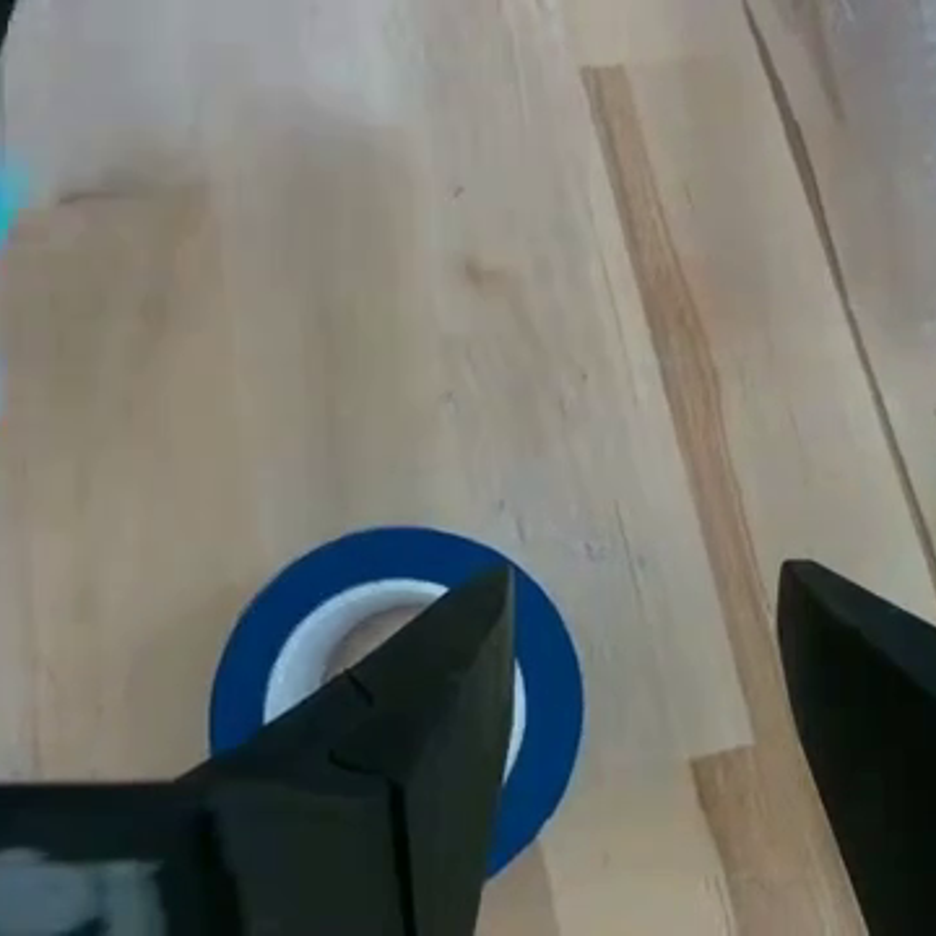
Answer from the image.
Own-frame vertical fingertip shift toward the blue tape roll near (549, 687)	down
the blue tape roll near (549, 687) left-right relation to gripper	left
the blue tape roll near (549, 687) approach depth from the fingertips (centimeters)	2.2
